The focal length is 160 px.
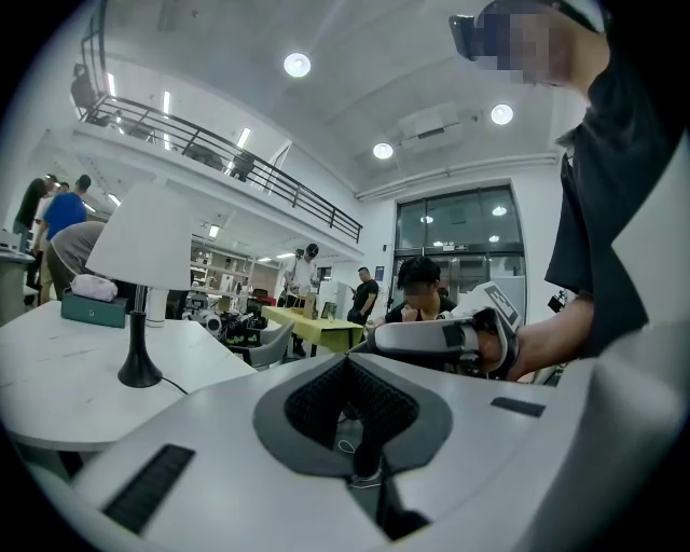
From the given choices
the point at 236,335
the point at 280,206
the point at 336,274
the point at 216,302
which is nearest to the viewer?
the point at 236,335

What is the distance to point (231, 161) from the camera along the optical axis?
2542 mm

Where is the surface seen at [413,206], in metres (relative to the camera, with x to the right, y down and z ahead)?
(2.184, -2.241, 4.775)

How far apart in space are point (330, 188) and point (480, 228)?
14.194 ft

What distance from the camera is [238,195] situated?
8.270 ft

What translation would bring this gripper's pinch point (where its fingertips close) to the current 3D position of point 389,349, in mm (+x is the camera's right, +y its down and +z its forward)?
(26, 3, 6)

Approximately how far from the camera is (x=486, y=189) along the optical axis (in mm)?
3366

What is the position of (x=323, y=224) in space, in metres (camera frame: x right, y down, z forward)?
(-0.542, -1.322, 4.053)

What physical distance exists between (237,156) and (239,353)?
381.0 cm

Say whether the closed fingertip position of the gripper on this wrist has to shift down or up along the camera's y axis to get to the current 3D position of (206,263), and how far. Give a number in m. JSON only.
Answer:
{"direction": "up", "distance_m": 0.273}

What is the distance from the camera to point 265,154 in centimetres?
420.5

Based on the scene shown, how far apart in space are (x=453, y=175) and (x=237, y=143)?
6471 mm

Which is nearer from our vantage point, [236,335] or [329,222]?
[236,335]

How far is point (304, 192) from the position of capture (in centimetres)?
389.2

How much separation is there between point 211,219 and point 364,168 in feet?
15.627

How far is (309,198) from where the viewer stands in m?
3.850

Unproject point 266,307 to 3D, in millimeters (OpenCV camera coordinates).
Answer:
(-949, 383, 1852)

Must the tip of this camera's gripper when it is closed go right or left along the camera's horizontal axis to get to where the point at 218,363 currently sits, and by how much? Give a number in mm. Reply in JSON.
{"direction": "left", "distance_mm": 340}

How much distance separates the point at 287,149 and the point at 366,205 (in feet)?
10.330

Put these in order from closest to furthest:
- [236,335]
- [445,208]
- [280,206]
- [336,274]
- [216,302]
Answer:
[236,335] < [216,302] < [280,206] < [445,208] < [336,274]

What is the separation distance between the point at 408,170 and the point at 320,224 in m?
3.202

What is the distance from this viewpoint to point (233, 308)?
278.2 centimetres

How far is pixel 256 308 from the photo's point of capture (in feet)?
9.303

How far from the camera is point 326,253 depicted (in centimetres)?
524.3

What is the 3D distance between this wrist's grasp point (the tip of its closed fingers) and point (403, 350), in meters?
0.037

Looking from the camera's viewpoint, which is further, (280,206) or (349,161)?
(349,161)

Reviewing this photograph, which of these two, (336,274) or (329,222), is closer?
(329,222)
